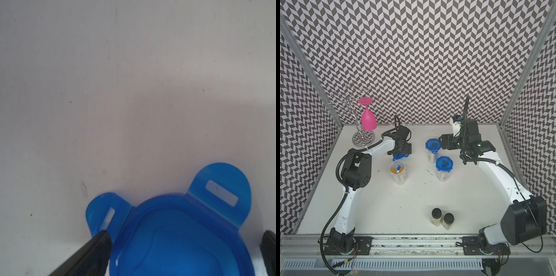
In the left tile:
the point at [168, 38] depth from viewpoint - 10.0 centimeters
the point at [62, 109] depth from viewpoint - 12.2 centimeters
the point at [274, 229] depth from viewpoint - 7.4 centimeters
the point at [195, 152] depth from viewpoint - 9.2 centimeters
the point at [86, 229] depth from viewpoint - 11.4 centimeters
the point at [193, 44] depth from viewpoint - 9.5 centimeters
